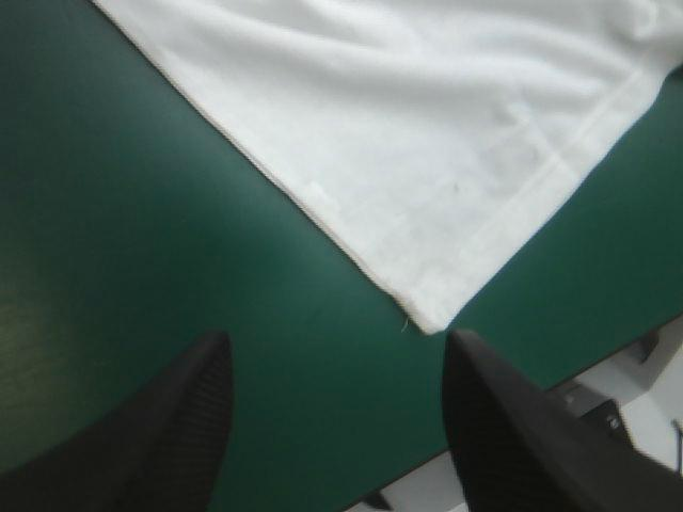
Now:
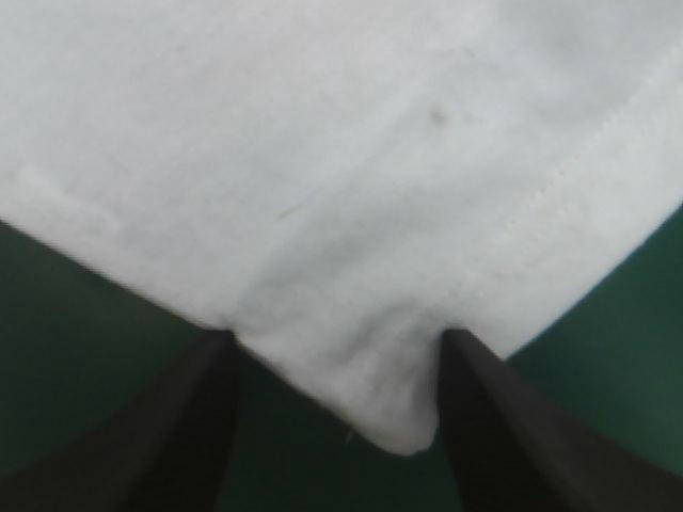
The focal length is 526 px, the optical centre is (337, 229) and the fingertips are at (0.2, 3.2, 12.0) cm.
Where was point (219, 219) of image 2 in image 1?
[374, 212]
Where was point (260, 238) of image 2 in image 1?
[387, 223]
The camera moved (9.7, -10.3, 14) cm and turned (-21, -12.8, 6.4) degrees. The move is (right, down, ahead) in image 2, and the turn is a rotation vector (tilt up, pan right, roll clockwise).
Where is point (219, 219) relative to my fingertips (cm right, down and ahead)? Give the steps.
Same point in image 1: (374, 212)
Lens distortion: small
With the camera's turn undone = (374, 212) rotated by (21, 12.8, -6.4) degrees = (492, -11)
Parallax in x = 492 - 219 = 273 px
Pixels from centre = 492 - 337 = 155 px
Depth = (focal length * move right - pixels from centre * move ahead) / parallax = (526 * 9.7 - 155 * 14) / 273 = (5102.2 - 2170) / 273 = 2932.2 / 273 = 10.7 cm
Right of the camera = (x - centre x) * depth / focal length = (219 - 337) * 10.7 / 526 = -2.4 cm
Down from the camera = (y - centre y) * depth / focal length = (219 - 229) * 10.7 / 526 = -0.2 cm
Offset = (right, down, depth) - fingertips = (-2.4, -0.2, 10.7) - (0.2, 3.2, 12.0) = (-2.6, -3.4, -1.3) cm
Between the fingers? no
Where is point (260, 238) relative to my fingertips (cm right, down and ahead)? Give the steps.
Same point in image 1: (387, 223)
Lens distortion: small
With the camera's turn undone = (387, 223) rotated by (21, 12.8, -6.4) degrees = (508, 0)
Parallax in x = 508 - 260 = 248 px
Pixels from centre = 508 - 337 = 171 px
Depth = (focal length * move right - pixels from centre * move ahead) / parallax = (526 * 9.7 - 171 * 14) / 248 = (5102.2 - 2394) / 248 = 2708.2 / 248 = 10.9 cm
Right of the camera = (x - centre x) * depth / focal length = (260 - 337) * 10.9 / 526 = -1.6 cm
Down from the camera = (y - centre y) * depth / focal length = (238 - 229) * 10.9 / 526 = 0.2 cm
Offset = (right, down, depth) - fingertips = (-1.6, 0.2, 10.9) - (0.2, 3.2, 12.0) = (-1.8, -3.0, -1.1) cm
Between the fingers? no
